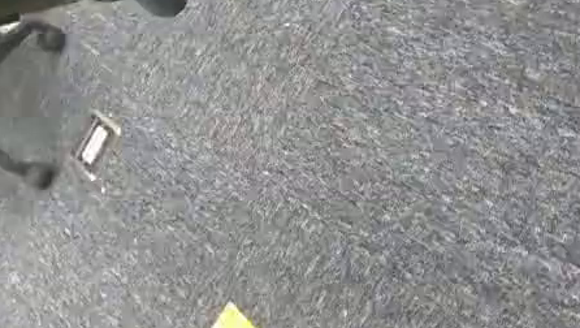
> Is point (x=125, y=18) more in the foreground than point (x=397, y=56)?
Nope.
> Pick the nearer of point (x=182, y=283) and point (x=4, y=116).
Point (x=182, y=283).
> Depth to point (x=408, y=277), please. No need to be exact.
Approximately 58 cm.
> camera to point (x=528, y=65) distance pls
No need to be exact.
Approximately 57 cm.
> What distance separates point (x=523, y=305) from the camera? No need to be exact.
Approximately 51 cm.
